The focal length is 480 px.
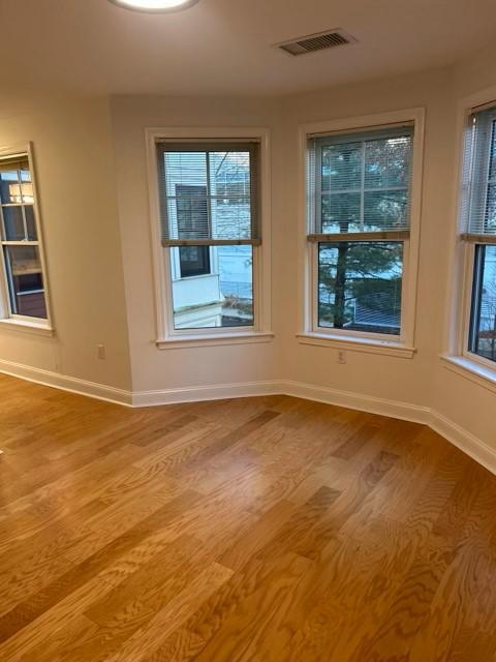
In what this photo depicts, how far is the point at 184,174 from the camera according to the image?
12.2 feet

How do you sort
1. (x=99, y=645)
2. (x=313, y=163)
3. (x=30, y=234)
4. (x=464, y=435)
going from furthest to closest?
(x=30, y=234), (x=313, y=163), (x=464, y=435), (x=99, y=645)

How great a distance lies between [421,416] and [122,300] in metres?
2.44

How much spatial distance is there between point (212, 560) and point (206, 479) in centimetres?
69

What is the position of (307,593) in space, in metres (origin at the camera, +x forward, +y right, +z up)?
(1.96, 0.24, -1.07)

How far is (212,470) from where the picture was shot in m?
2.94

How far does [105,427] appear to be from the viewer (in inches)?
141

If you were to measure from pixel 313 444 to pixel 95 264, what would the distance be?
7.27 ft

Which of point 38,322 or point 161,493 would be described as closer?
point 161,493

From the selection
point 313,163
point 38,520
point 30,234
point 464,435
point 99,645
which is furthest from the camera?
point 30,234

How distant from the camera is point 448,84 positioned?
302 centimetres

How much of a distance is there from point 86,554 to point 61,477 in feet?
2.64

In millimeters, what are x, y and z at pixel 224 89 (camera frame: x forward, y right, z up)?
(3379, -163, 1696)

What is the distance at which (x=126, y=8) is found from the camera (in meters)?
2.09

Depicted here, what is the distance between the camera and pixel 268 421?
3.61 m

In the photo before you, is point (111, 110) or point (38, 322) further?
point (38, 322)

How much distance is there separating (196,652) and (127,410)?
2386mm

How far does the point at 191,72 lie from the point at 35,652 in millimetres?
3065

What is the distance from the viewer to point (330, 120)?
3492 mm

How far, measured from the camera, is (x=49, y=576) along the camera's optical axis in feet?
6.80

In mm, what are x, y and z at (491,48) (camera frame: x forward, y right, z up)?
(2631, 1332, 1547)

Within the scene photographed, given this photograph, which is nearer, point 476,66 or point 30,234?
point 476,66

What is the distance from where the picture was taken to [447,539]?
2266 mm
